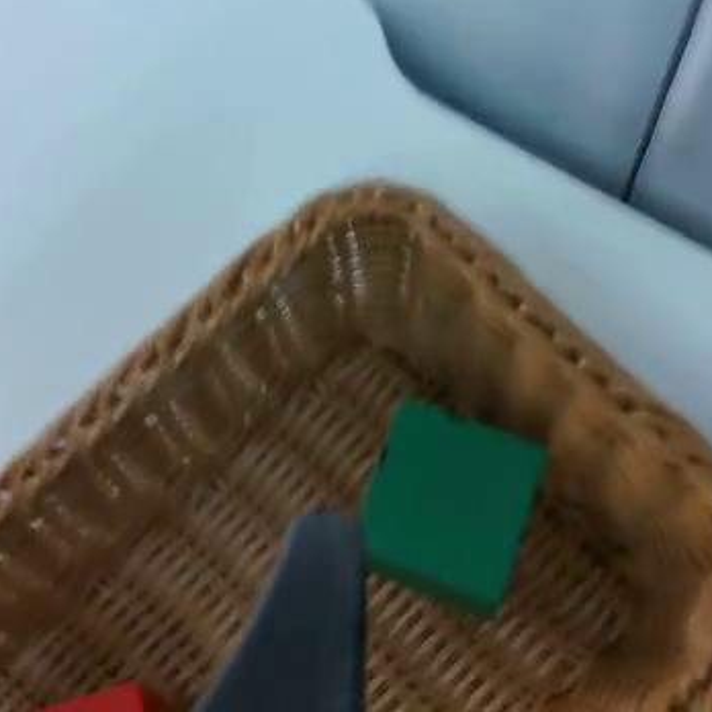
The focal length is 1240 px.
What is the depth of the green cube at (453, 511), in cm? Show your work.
True size ≈ 4.8 cm
Opposite edges: (370, 481), (522, 536)
Apparent size = √((522 − 370)² + (536 − 481)²) = 162 px
Depth = focal length × true size ÷ apparent size = 1240 × 4.8 ÷ 162 = 36.7 cm
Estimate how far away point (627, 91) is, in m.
0.47
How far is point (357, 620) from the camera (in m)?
0.09
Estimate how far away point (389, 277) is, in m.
0.43
